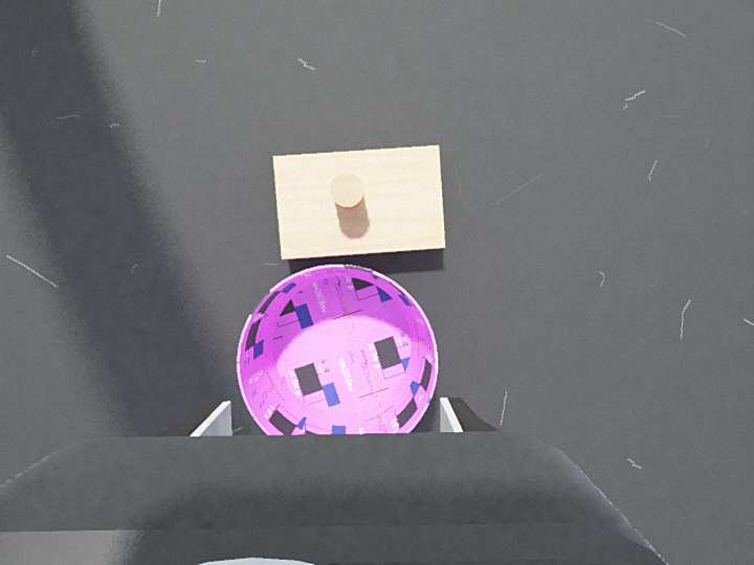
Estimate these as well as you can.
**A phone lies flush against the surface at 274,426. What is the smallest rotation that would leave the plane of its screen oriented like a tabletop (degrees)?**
88

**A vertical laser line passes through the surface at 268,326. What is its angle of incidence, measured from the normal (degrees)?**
74

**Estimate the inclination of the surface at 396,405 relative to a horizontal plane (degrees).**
77

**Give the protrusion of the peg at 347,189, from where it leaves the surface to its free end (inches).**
1.1

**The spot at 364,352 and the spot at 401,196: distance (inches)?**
3.9

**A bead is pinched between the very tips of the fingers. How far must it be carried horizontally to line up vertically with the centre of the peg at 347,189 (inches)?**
3.5

